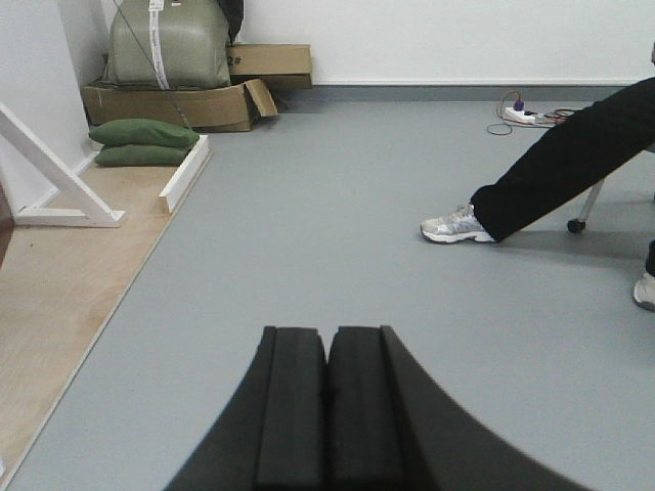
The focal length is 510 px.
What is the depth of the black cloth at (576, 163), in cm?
160.4
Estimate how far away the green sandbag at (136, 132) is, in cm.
225.2
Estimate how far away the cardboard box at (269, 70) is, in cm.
278.2
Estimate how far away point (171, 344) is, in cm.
140.0
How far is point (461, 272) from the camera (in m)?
1.67
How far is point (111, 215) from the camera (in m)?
1.89
